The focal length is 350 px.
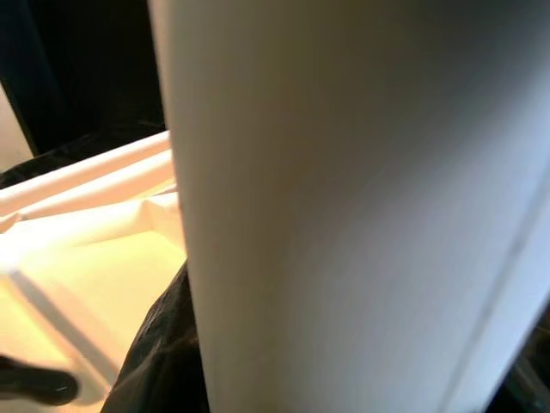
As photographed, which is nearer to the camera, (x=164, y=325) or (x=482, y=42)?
(x=482, y=42)

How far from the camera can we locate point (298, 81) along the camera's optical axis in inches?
1.84

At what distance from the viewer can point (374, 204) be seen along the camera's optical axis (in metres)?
0.051

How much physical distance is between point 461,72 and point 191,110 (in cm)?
3.8

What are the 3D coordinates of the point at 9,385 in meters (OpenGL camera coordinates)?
(-0.145, -0.100, -0.188)

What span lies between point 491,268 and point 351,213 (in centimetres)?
2.8

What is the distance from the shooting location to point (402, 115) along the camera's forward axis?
0.153 ft

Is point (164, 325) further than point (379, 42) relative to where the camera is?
Yes

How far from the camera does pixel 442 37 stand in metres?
0.044

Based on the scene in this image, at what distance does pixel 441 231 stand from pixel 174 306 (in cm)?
5.0

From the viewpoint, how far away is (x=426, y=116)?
0.046 metres

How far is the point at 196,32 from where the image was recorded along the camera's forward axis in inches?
1.83

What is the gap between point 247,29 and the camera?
0.046 meters

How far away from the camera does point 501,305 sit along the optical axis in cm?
6.3

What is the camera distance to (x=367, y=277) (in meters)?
0.055

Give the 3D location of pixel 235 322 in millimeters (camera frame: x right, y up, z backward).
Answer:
(-7, -21, -62)

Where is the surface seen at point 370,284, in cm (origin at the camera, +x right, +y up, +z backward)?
(1.5, -1.3, -5.5)

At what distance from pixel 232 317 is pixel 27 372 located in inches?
7.97
